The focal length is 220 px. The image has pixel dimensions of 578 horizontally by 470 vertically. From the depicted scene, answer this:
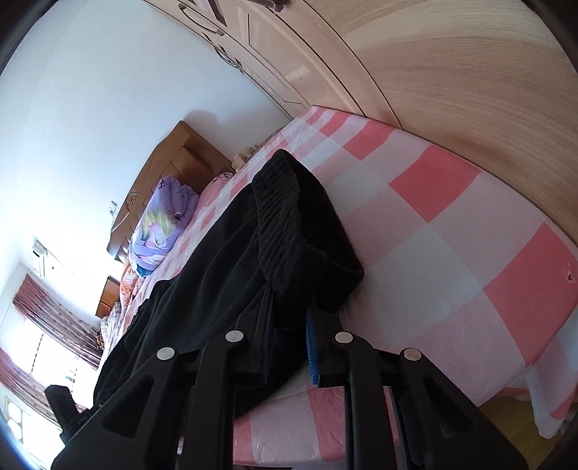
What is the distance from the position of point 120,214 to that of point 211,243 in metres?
2.294

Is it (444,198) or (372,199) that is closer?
(444,198)

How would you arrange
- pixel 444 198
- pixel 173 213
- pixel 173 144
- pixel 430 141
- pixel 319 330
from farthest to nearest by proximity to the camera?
pixel 173 144 > pixel 173 213 > pixel 430 141 > pixel 444 198 > pixel 319 330

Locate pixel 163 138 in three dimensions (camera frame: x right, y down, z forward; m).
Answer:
(-1.071, -0.869, 1.530)

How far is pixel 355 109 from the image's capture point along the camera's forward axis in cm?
25.5

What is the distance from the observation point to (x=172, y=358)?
0.060 meters

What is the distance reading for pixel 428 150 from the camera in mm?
139

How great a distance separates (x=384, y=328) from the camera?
104 millimetres

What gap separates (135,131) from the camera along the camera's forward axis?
1.428m

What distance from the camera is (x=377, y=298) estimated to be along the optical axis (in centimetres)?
11.6

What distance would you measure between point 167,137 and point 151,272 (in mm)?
1075

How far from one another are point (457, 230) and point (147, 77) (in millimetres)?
2117

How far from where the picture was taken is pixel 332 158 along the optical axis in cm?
23.7

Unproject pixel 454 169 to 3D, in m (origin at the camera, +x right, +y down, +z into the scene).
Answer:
(0.110, -0.048, 0.114)

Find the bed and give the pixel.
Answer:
(452,217)

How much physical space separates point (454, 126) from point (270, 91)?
3.806ft

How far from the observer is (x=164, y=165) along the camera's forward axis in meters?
1.566

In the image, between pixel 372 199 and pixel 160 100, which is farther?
pixel 160 100
